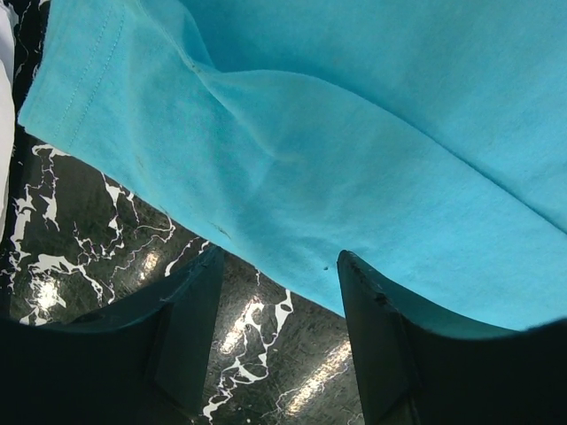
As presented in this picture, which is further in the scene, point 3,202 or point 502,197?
point 3,202

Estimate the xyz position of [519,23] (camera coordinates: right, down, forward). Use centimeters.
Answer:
(8.8, -7.2, 12.8)

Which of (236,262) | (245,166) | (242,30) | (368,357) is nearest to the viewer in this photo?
(368,357)

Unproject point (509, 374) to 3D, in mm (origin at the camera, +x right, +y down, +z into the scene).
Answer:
(30, 22, 46)

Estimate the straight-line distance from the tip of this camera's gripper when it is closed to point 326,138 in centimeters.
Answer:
5.8

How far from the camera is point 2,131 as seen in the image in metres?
0.163

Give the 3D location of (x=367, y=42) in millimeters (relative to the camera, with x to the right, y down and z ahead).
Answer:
(33, -69, 136)

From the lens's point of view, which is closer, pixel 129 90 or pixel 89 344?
pixel 89 344

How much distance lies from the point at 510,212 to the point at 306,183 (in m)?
0.097

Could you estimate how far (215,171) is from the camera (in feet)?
0.546

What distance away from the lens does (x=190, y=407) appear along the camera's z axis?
0.332 feet

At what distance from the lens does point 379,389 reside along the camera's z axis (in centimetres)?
9.4

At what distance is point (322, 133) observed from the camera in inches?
6.04

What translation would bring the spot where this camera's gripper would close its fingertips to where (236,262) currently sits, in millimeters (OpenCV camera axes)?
(-25, 7, 46)

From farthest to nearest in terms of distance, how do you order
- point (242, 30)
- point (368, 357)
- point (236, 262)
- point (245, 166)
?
point (236, 262)
point (245, 166)
point (242, 30)
point (368, 357)

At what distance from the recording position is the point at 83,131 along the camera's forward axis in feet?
0.525

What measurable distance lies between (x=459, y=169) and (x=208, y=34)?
123mm

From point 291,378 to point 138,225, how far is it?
14.4 centimetres

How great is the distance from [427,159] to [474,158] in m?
0.021

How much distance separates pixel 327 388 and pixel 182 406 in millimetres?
169

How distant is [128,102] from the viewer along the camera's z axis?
0.511 feet

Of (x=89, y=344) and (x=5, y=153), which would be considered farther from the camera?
(x=5, y=153)

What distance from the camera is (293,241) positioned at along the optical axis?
180 millimetres

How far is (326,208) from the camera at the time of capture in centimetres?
17.0

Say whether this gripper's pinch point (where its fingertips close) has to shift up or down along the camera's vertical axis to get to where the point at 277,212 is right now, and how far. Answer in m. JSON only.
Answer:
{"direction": "up", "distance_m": 0.021}

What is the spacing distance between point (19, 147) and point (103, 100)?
0.202 ft

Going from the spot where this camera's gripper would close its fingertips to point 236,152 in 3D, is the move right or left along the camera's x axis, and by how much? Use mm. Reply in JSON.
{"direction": "left", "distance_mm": 21}
